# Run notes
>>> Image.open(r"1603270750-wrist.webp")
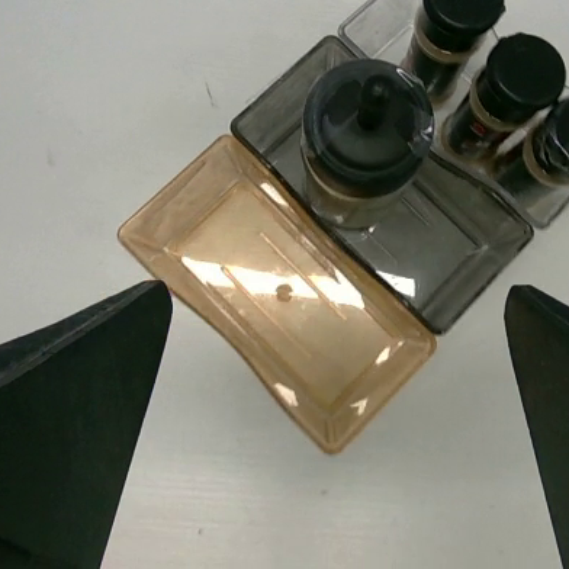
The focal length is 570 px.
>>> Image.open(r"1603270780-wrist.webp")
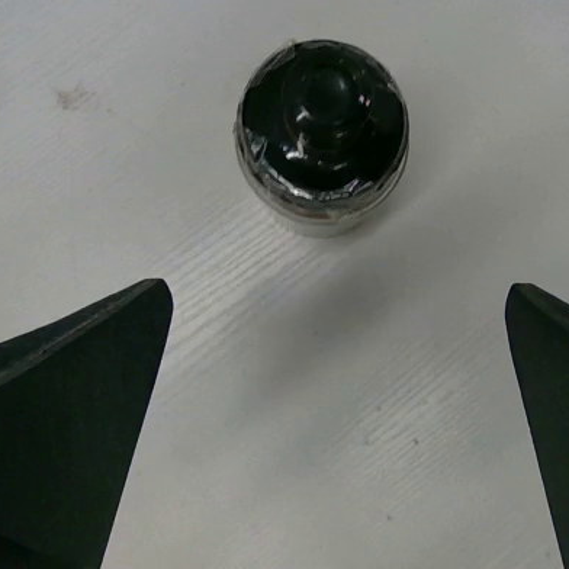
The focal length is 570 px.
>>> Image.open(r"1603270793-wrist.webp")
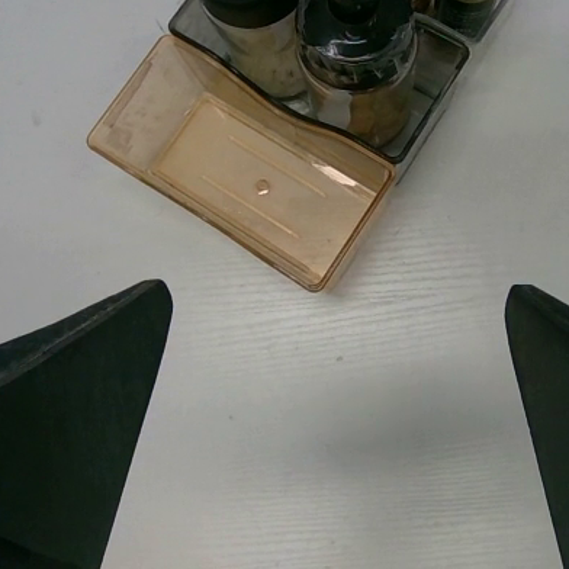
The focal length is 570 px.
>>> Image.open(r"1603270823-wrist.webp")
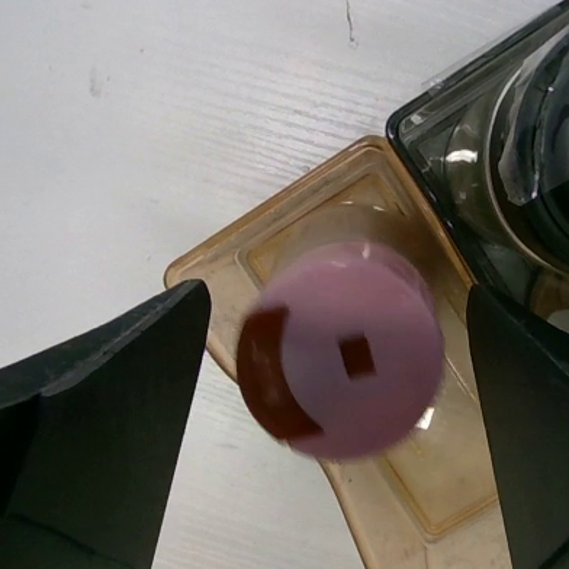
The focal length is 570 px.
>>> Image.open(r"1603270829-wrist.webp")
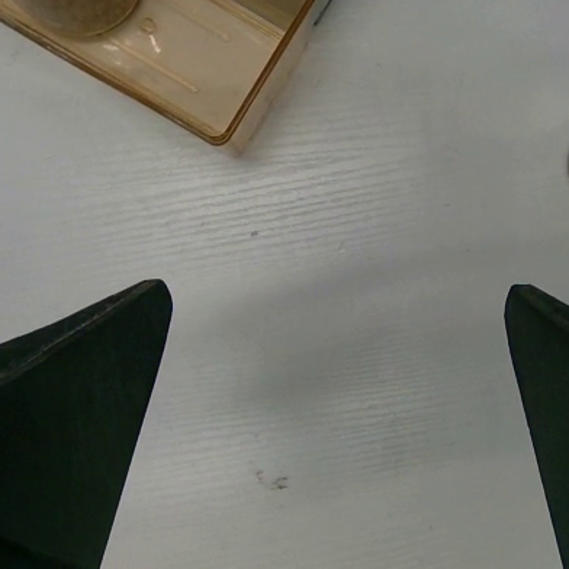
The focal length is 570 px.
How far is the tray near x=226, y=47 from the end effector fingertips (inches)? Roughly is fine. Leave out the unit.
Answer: 8
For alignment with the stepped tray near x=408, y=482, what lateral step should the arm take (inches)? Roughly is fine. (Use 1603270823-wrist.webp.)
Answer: 1 right
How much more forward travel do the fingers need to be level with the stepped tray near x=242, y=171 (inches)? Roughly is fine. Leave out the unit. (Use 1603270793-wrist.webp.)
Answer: 7
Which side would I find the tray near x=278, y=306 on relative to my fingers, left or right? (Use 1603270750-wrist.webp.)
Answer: left
